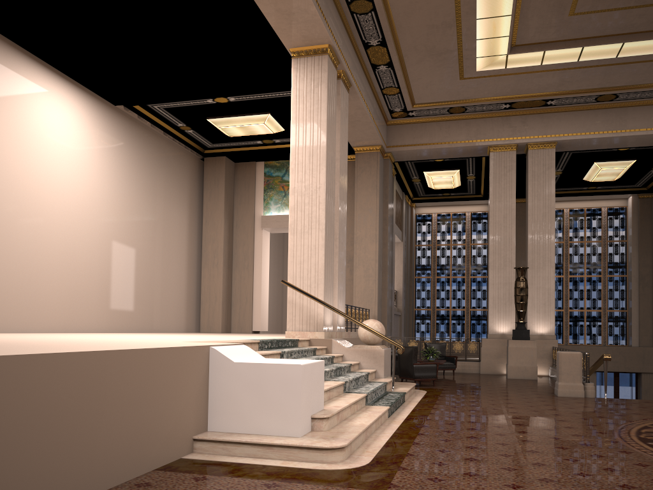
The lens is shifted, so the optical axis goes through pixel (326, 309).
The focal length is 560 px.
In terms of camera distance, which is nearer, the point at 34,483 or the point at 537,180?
the point at 34,483

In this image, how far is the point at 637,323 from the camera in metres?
20.8

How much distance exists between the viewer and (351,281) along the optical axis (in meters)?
16.6

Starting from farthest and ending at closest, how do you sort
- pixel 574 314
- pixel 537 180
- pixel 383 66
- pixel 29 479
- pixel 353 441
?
pixel 574 314 > pixel 537 180 > pixel 383 66 > pixel 353 441 > pixel 29 479

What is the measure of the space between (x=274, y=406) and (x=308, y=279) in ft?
17.2

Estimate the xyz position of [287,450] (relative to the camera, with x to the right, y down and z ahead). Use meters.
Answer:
(-0.33, 1.22, 4.87)

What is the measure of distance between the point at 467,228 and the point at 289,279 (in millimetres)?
14478

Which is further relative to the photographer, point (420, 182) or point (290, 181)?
point (420, 182)

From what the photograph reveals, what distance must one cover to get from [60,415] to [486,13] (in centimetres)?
1090

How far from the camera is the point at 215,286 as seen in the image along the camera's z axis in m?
17.0

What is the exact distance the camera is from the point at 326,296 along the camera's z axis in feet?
33.9

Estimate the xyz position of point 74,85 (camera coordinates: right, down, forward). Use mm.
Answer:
(-5377, -4767, 11979)

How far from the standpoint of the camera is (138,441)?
426cm

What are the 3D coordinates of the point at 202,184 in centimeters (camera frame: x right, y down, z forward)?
(-388, -393, 1759)

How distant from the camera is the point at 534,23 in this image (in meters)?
11.5

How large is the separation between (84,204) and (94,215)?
40 cm

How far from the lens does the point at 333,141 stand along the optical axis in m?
10.7

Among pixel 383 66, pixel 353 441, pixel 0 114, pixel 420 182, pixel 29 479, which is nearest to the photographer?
pixel 29 479

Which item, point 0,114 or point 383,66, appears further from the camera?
point 383,66

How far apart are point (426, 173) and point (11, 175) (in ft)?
41.5

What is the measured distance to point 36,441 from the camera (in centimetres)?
327

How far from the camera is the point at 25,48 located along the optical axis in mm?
10637

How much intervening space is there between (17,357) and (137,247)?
1168 centimetres
